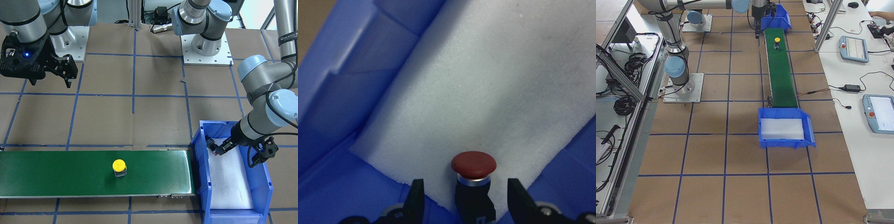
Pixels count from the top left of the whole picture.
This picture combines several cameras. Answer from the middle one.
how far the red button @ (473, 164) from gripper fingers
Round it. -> 3 centimeters
